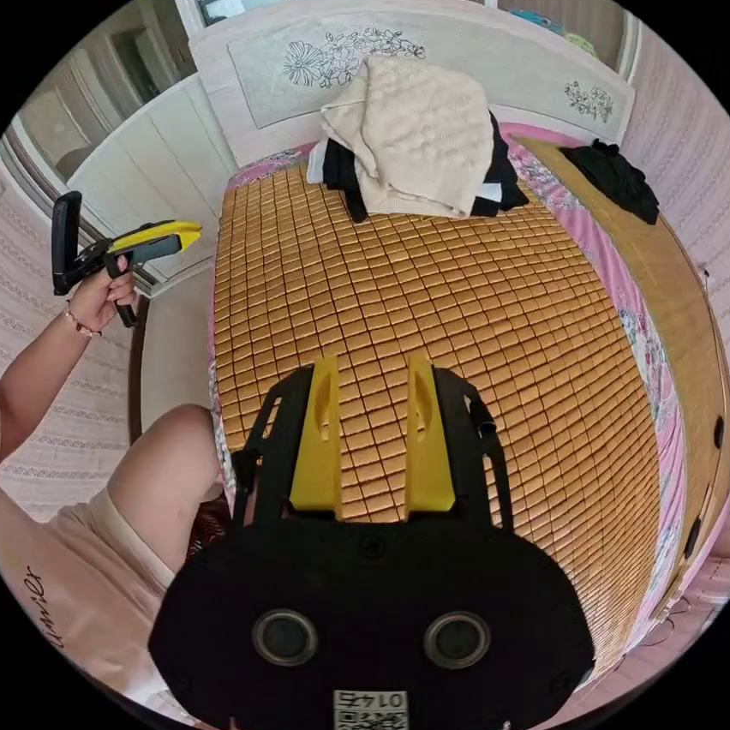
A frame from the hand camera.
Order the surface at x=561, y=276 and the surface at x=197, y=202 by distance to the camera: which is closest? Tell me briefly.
It's the surface at x=561, y=276.
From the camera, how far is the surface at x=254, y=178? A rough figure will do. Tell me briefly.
It's about 52 centimetres away.
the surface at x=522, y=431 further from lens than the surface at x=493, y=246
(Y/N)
N
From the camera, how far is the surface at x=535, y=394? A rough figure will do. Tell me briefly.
It's about 32 centimetres away.
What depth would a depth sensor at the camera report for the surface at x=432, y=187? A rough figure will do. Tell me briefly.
The depth is 30 centimetres.
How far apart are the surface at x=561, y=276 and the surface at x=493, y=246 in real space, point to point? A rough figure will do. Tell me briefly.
Somewhere around 16 centimetres.
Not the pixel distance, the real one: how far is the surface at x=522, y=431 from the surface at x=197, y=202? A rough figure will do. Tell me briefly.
~134 centimetres
